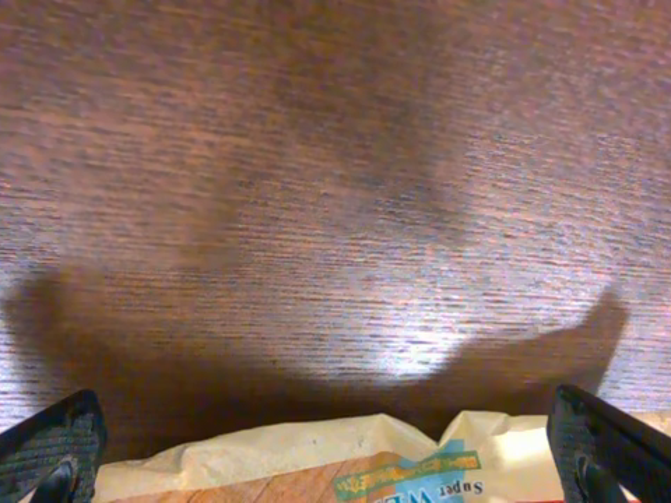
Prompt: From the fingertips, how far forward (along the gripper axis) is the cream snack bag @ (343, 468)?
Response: 0.010 m.

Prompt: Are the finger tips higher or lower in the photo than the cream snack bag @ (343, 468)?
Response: Higher.

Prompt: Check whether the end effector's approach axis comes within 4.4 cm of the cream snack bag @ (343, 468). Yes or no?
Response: Yes.

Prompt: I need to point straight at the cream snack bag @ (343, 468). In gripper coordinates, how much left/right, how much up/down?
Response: Right 0.004 m, down 0.029 m.

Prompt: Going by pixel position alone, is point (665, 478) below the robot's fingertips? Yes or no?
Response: Yes.

